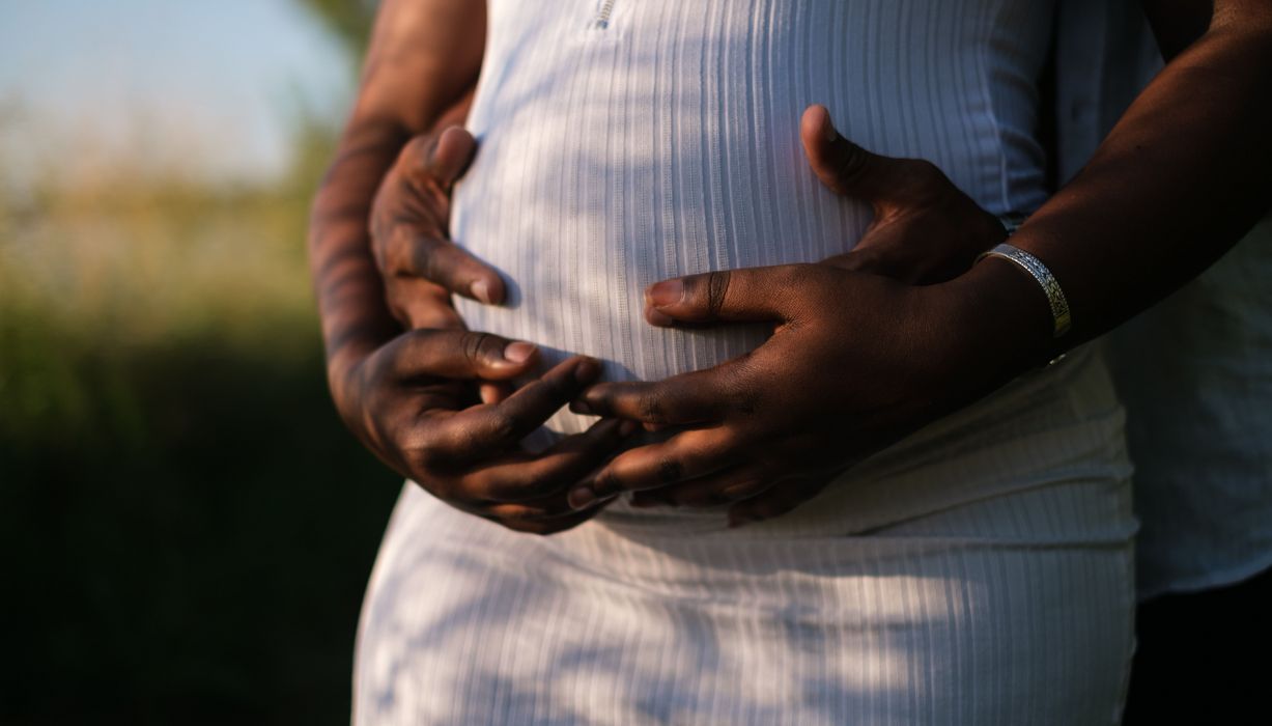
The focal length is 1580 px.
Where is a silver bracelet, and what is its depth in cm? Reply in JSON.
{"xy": [1042, 280], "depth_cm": 64.2}
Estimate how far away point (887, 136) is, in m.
0.695
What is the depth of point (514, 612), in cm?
78.6
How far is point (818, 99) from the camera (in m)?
0.694
